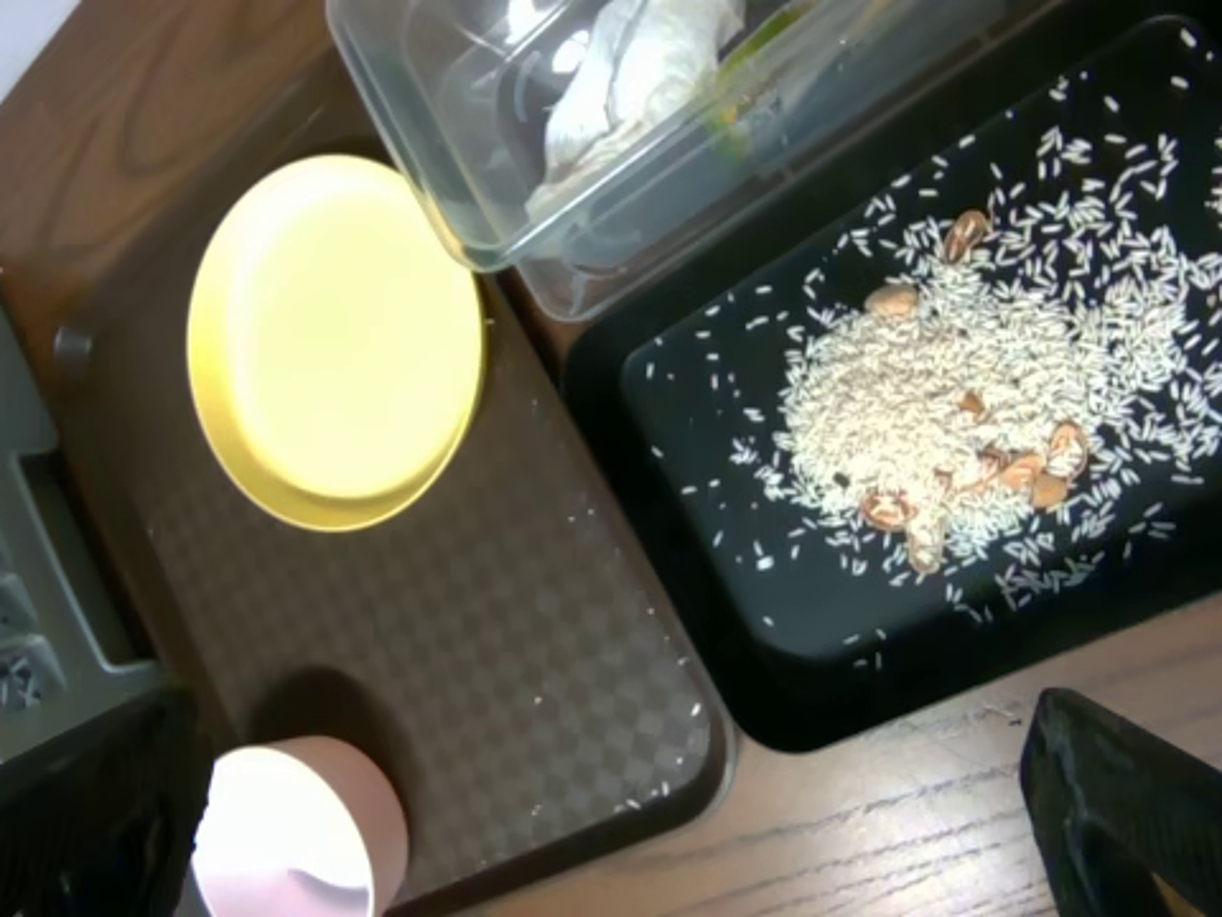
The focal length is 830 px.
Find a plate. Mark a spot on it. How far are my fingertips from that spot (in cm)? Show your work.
Where the fingertips would meet: at (604, 758), depth ≈ 9.5 cm
Plate: at (334, 301), depth ≈ 42.6 cm
Ahead = object depth - fingertip depth = 42.6 - 9.5 = 33.1 cm
Right of the fingertips ≈ -14.0 cm
Down from the fingertips ≈ -11.4 cm
Straight-line distance = √(ahead² + right² + down²) = √(33.1² + (-14.0)² + (-11.4)²) = 37.7 cm
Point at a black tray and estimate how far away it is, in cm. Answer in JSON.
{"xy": [813, 686], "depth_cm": 34.6}
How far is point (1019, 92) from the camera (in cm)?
30.0
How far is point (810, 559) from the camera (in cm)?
34.2
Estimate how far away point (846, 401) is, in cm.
33.0
